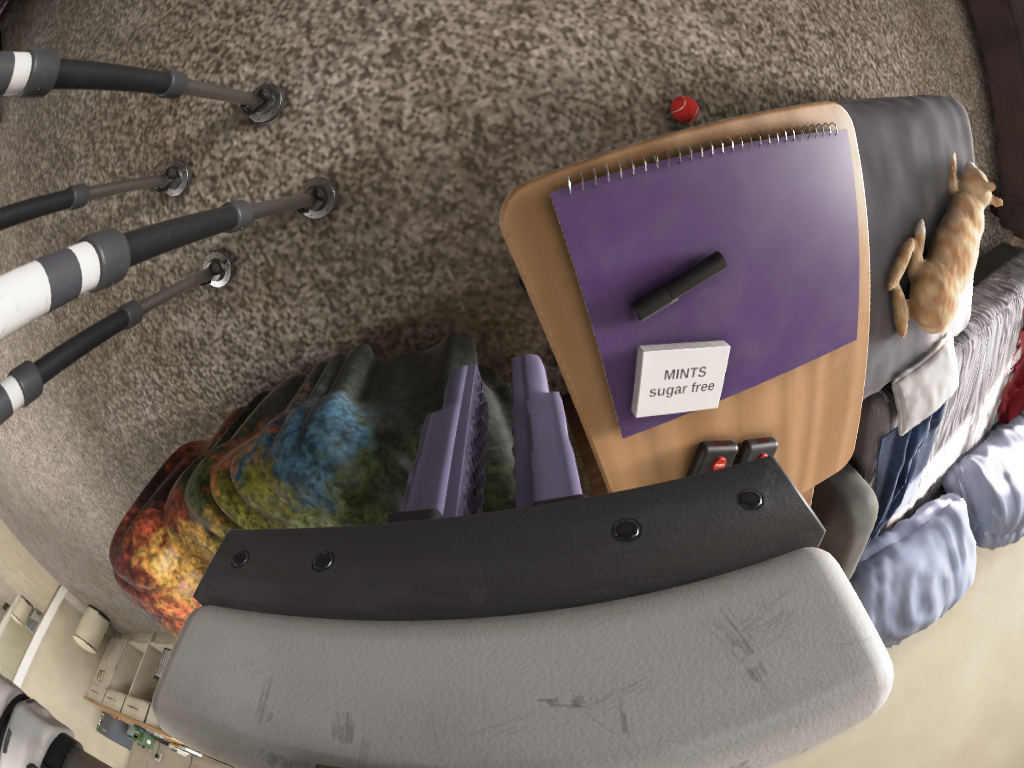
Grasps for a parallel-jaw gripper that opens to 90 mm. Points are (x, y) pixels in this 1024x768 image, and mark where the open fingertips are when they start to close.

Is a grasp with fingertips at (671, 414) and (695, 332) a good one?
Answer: Yes

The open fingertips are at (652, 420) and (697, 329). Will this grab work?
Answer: Yes

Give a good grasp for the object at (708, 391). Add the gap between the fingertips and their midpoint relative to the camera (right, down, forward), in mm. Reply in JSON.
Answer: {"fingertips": [[671, 417], [685, 330]], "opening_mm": 82, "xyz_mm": [138, -6, 321]}

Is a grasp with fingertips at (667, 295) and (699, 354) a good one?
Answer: No

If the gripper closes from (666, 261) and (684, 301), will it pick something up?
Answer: Yes

